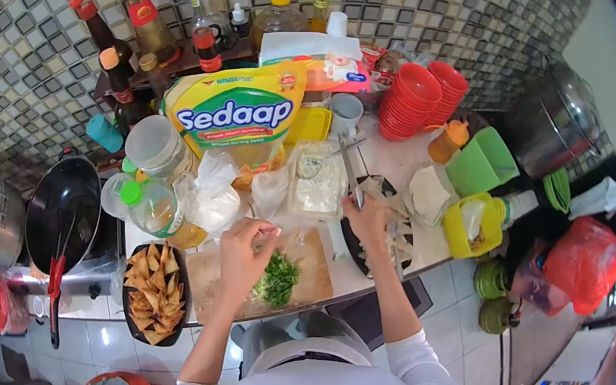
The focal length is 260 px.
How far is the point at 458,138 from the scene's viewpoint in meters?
0.526

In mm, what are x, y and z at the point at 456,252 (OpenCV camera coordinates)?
(336, 129, 496)

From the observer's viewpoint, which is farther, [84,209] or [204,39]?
[84,209]

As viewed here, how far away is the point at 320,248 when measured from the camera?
0.457 meters

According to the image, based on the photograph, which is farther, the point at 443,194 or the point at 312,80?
the point at 443,194

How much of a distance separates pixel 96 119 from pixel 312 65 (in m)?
0.419

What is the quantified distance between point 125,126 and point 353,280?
1.823 ft

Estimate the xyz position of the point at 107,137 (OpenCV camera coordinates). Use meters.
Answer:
(-0.389, -0.111, 0.385)

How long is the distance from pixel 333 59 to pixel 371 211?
266 mm

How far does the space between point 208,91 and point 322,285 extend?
0.362 metres

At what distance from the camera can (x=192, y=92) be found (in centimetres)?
30.3

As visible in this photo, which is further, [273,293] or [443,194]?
[443,194]

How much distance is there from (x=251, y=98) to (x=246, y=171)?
6.21 inches

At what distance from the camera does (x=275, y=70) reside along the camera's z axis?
309mm

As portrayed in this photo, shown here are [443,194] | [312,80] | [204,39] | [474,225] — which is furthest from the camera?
[443,194]

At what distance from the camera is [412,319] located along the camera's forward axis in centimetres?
36.0

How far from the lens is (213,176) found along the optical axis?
12.67 inches

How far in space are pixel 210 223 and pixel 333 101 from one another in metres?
0.392

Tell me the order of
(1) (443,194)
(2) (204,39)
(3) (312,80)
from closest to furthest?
(2) (204,39), (3) (312,80), (1) (443,194)

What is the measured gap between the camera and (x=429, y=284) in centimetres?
136.5

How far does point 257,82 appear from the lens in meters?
0.314

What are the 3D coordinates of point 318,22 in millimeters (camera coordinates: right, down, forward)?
(34, -358, 460)

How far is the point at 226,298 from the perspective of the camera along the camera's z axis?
320 millimetres
